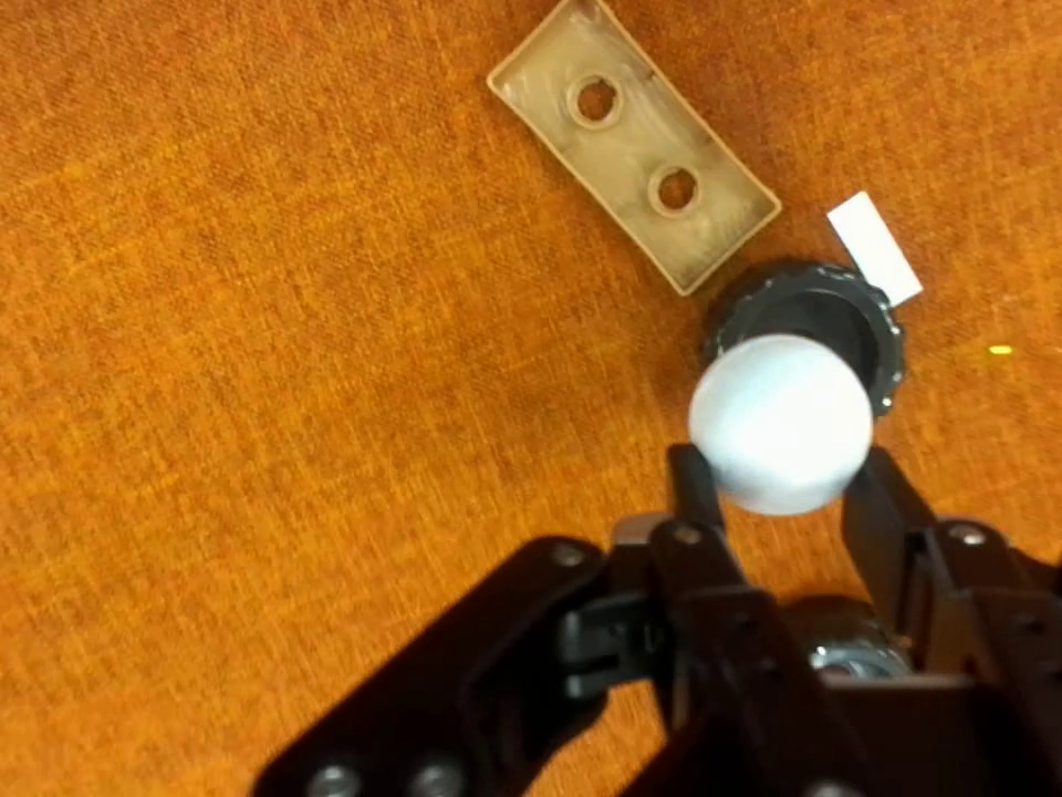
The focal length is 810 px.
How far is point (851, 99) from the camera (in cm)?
25.2
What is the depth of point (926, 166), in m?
0.257
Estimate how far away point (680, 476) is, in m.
0.152
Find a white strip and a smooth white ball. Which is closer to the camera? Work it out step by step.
White strip: at (875, 248), depth ≈ 26.2 cm
Smooth white ball: at (779, 427), depth ≈ 15.5 cm
Compare the depths: 15.5 < 26.2
Closer to the camera: smooth white ball
